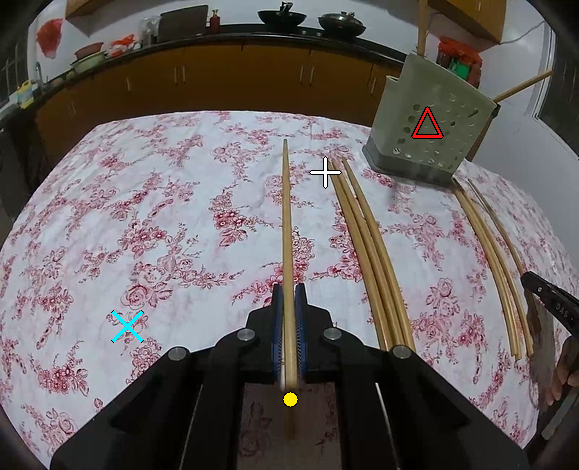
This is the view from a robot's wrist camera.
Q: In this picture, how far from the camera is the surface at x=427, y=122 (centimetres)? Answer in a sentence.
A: Relative to the camera, the surface at x=427, y=122 sits at a depth of 18.0 cm.
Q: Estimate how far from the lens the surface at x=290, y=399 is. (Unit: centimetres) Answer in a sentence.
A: The depth at the surface at x=290, y=399 is 9.3 cm.
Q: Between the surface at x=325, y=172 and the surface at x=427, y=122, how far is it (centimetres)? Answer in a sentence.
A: The Euclidean distance from the surface at x=427, y=122 to the surface at x=325, y=172 measures 12.9 cm.
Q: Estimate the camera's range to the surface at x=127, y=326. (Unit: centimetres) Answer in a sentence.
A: The z-distance from the camera to the surface at x=127, y=326 is 10.1 cm.
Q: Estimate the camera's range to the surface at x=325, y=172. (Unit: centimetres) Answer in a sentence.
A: The surface at x=325, y=172 has a depth from the camera of 21.9 cm.
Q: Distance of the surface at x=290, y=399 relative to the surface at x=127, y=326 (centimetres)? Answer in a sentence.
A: The surface at x=127, y=326 and the surface at x=290, y=399 sit about 10.3 cm from each other.
